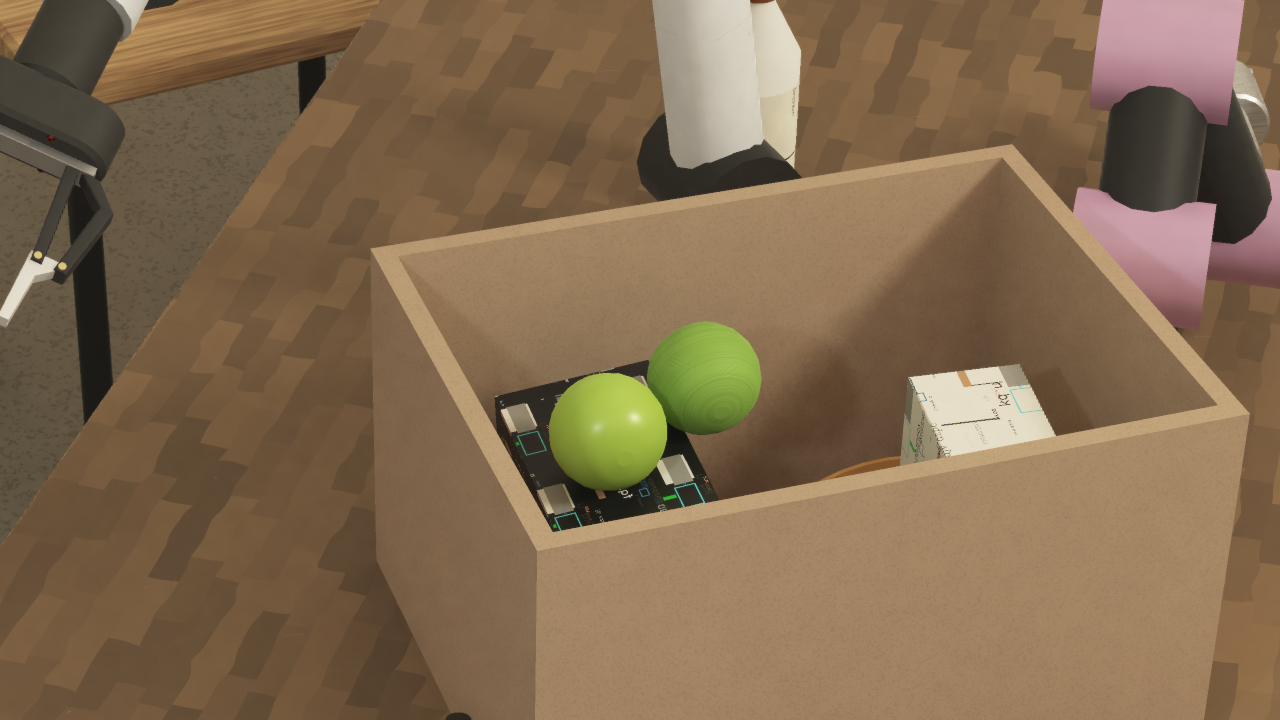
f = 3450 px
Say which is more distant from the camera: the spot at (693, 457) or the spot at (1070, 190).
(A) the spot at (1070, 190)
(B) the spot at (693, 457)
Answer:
A
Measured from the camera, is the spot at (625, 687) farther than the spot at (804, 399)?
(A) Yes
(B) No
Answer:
B
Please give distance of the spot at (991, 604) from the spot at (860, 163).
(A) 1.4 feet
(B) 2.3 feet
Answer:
B
